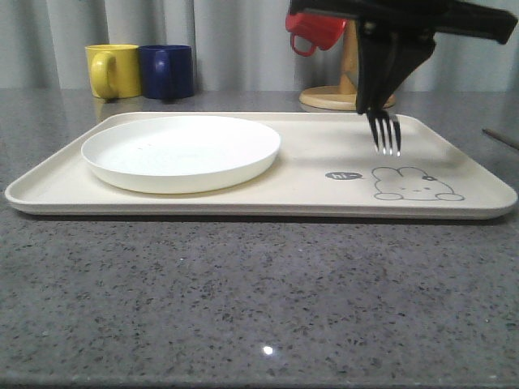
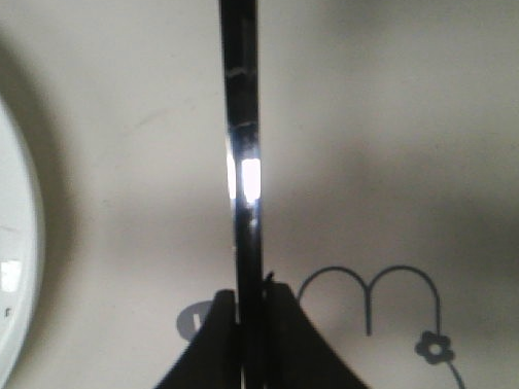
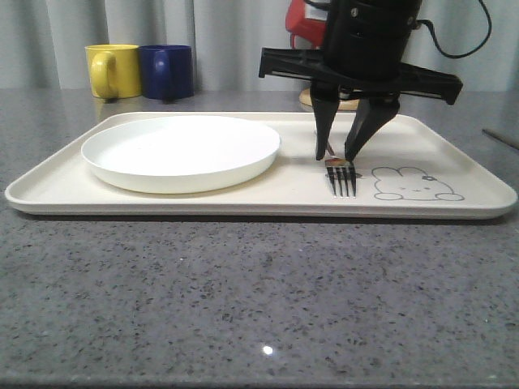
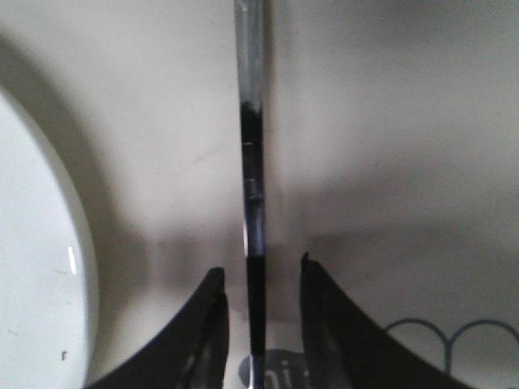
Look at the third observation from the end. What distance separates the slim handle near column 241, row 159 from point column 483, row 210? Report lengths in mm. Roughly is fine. roughly 110 millimetres
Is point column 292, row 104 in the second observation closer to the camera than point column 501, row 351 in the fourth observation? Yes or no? no
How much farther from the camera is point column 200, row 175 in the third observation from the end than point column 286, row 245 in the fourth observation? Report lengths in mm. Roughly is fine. 48 millimetres
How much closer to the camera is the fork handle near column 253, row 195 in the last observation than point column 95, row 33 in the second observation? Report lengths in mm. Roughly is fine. 50 millimetres
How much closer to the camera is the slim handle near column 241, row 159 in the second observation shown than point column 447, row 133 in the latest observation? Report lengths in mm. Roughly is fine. 28 millimetres
